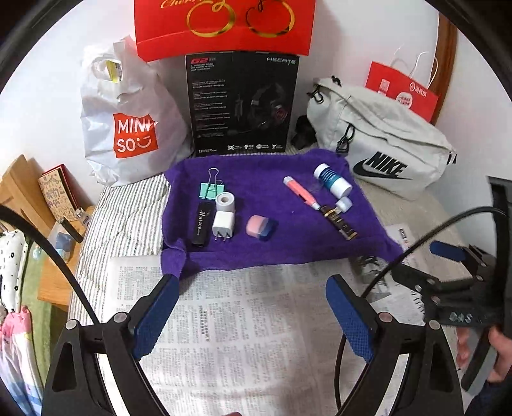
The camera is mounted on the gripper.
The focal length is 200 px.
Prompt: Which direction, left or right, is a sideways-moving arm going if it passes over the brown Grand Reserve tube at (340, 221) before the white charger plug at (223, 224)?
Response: left

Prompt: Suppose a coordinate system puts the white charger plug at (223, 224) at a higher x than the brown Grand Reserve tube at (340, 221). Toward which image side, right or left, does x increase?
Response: left

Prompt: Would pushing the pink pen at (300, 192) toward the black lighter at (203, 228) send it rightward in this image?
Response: no

